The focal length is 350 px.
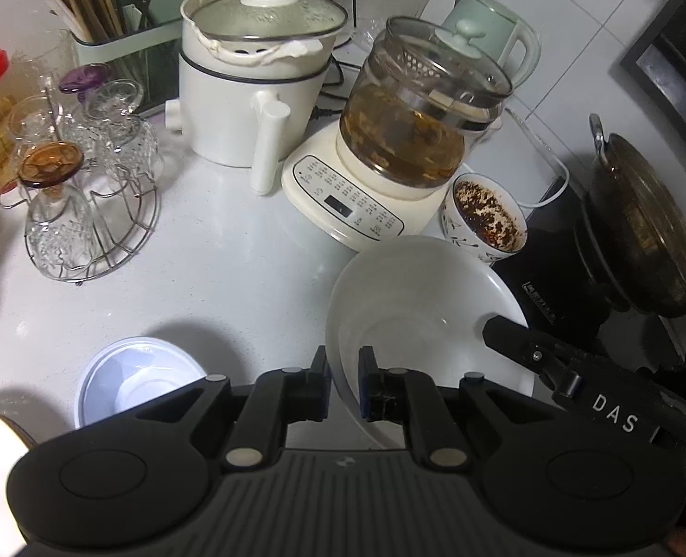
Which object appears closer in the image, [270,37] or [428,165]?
[270,37]

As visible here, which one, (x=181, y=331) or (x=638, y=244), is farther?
(x=638, y=244)

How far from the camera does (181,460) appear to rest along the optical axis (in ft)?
0.18

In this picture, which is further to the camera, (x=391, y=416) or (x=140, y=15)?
(x=140, y=15)

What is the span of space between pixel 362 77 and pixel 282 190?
0.524ft

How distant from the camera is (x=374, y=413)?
10.4 centimetres

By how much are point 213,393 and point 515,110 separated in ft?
3.01

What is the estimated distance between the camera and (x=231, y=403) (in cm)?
9.2

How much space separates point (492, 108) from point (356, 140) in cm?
15.1

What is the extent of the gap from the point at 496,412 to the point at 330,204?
315mm

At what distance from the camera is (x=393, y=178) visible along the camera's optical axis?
0.37m

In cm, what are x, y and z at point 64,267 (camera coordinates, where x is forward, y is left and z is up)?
(27.0, 28.2, 1.0)

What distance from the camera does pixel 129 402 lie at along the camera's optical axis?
246 mm

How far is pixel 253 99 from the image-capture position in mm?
295

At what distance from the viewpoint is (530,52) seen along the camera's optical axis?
47.1 cm

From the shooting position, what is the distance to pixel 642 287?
366mm

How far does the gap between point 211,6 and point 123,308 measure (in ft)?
1.04

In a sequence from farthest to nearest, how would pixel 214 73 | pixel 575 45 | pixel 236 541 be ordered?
pixel 575 45, pixel 214 73, pixel 236 541

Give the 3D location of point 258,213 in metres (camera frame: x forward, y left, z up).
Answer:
(0.375, 0.093, 0.071)

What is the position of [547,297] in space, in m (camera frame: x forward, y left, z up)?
(0.450, -0.299, -0.028)

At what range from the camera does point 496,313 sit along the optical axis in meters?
0.18

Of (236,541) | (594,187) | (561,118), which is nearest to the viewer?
(236,541)

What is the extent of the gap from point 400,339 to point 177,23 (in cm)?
41.7
